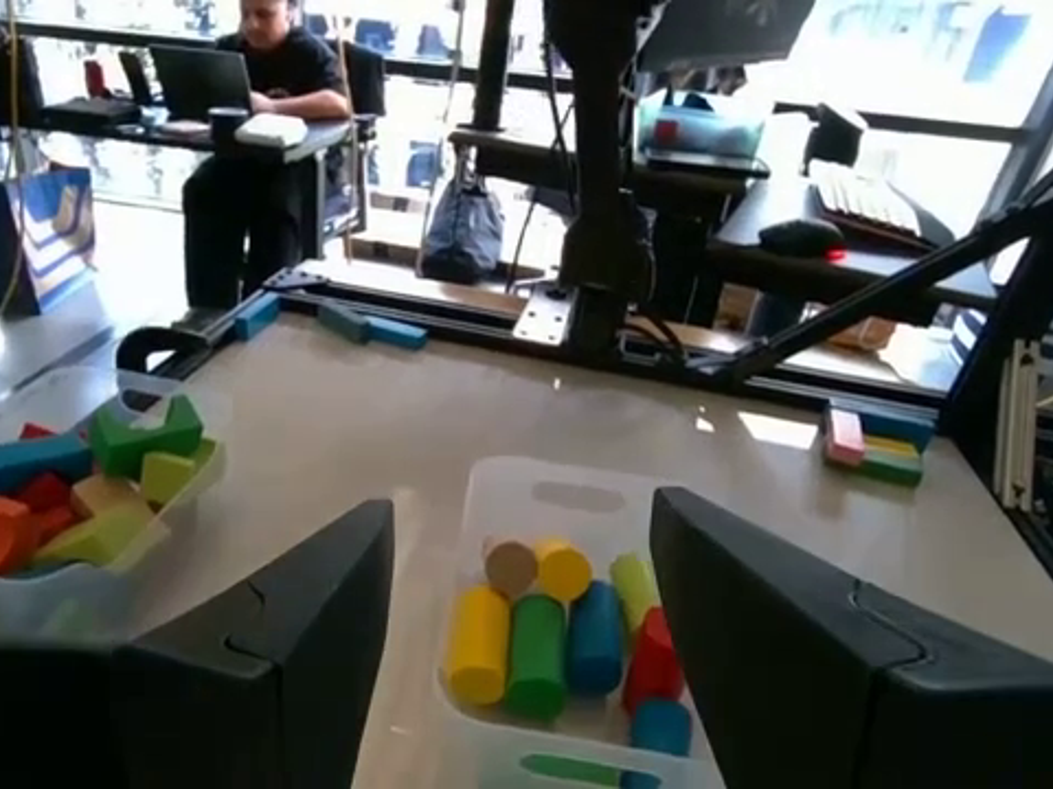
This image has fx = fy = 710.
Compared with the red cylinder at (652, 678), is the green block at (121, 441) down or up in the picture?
Up.
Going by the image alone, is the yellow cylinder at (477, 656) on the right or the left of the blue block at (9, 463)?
Right.
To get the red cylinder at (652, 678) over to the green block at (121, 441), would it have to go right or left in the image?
Left.
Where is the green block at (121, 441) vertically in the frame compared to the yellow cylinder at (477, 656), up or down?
Up.
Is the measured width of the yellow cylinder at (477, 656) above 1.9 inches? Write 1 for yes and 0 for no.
0
